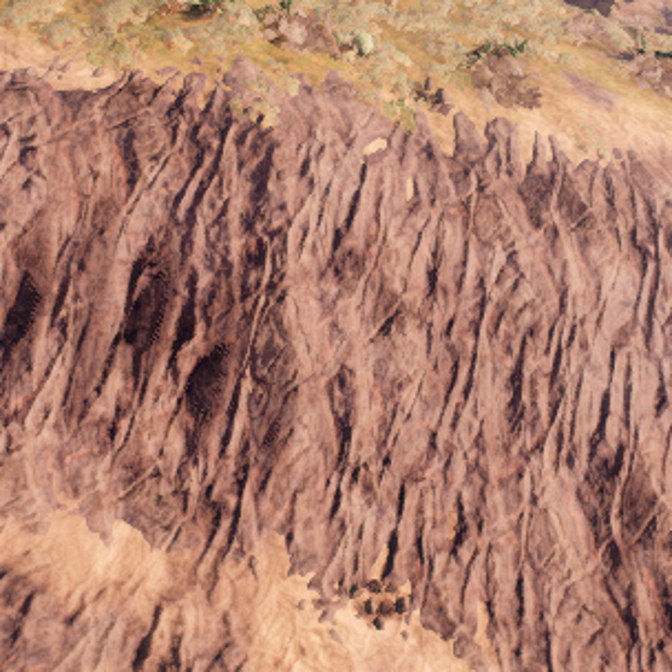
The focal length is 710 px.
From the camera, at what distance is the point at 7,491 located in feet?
29.9

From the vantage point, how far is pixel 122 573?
8.87 metres

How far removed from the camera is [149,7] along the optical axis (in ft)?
36.8

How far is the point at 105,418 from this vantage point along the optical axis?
9.59 meters

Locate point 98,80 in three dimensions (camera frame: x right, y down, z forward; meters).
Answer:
(-3.38, -3.68, 9.83)

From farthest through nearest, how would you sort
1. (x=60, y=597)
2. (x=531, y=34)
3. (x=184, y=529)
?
(x=531, y=34) → (x=184, y=529) → (x=60, y=597)

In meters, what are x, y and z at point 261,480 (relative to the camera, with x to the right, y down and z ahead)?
(-0.93, 1.78, 9.61)

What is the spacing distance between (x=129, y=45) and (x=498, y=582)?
30.1 ft

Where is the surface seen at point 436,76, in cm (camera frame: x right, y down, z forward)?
(173, -448, 1150)

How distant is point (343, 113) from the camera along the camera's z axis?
1033 cm

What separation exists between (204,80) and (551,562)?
8246 millimetres

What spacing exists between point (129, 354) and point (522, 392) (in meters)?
5.33

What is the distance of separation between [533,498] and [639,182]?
17.5 ft

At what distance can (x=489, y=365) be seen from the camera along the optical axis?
985cm

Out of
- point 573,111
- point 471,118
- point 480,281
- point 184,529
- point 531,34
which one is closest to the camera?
point 184,529

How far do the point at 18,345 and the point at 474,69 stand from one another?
865 centimetres

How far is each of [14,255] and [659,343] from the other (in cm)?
903

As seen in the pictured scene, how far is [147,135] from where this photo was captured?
9.51 m

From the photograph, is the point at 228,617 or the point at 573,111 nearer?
the point at 228,617

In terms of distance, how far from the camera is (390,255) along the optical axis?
32.2 feet

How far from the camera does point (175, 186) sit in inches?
370

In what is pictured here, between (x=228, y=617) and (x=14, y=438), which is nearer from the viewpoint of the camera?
(x=228, y=617)

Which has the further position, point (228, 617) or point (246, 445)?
point (246, 445)
